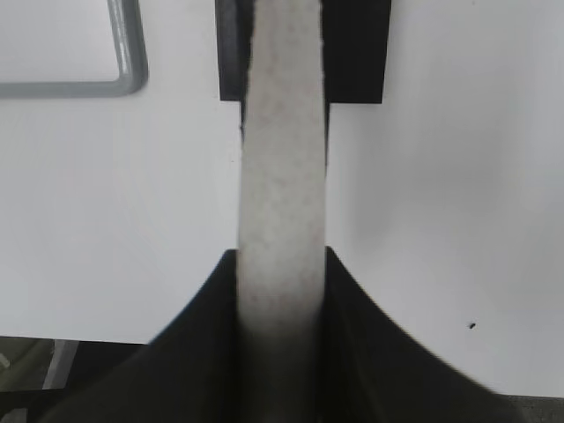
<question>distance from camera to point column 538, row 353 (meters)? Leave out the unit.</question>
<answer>0.270</answer>
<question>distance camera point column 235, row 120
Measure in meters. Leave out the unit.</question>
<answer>0.220</answer>
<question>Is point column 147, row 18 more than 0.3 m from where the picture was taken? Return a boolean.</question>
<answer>False</answer>
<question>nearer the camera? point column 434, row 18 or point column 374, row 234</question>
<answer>point column 434, row 18</answer>
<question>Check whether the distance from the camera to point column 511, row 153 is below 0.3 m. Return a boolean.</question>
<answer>True</answer>
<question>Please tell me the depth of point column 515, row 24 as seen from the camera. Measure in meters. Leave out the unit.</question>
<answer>0.193</answer>
